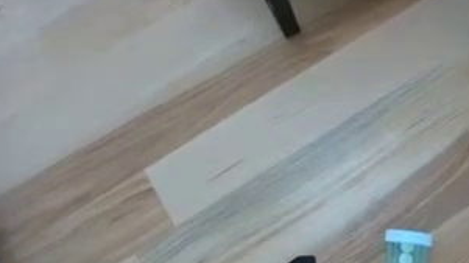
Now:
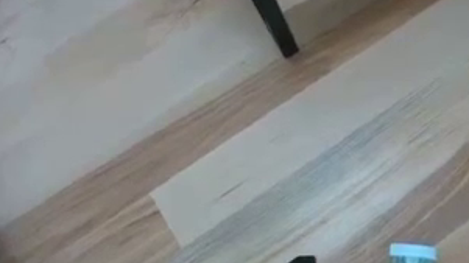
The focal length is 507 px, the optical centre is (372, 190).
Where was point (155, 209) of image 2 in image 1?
[149, 186]
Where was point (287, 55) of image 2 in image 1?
[288, 35]
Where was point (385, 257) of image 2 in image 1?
[381, 242]
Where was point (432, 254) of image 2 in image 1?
[428, 241]
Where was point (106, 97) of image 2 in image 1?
[103, 70]
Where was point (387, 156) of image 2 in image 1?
[386, 141]
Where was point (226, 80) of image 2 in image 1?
[226, 58]
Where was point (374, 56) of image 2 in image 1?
[377, 40]
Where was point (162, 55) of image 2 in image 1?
[161, 30]
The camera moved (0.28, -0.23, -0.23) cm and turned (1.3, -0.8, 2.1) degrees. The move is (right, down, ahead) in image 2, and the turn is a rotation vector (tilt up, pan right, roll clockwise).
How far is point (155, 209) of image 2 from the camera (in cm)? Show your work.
Same point in image 1: (149, 186)
Lens distortion: small
Corrected for the turn = (149, 186) rotated by (-1.3, 0.8, -2.1) degrees = (158, 205)
Parallax in y = 205 − 209 = -4 px, too small to triangulate
Estimated depth ≈ 32.1 cm
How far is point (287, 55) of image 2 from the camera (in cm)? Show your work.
Same point in image 1: (288, 35)
Lens distortion: small
Corrected for the turn = (288, 35) rotated by (-1.3, 0.8, -2.1) degrees = (290, 51)
Parallax in y = 51 − 55 = -4 px, too small to triangulate
Estimated depth ≈ 33.8 cm
